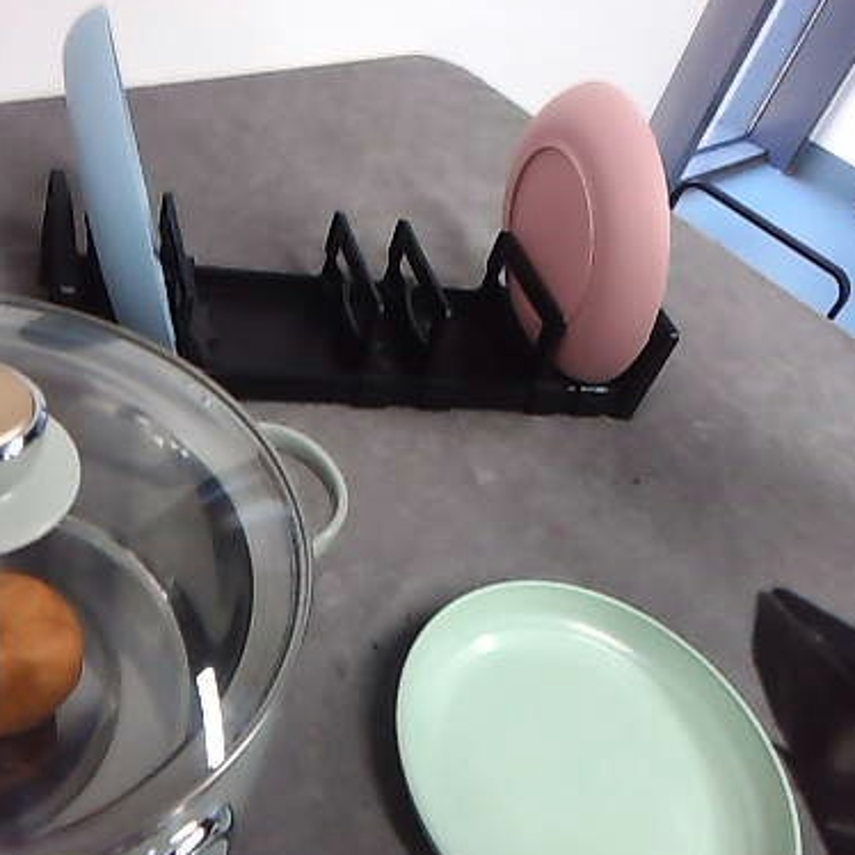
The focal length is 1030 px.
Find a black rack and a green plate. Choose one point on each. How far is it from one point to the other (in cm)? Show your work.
Black rack: pixel (341, 334), depth ~ 69.5 cm
Green plate: pixel (595, 780), depth ~ 50.0 cm
Gap across the image ~ 25.7 cm
Depth gap = 69.5 - 50.0 = 19.5 cm
Straight-line distance = sqrt(gap across the image**2 + depth gap**2) = sqrt(25.7**2 + 19.5**2) = 32.3 cm
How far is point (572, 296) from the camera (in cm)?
66.0
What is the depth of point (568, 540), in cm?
63.1
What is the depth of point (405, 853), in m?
0.45
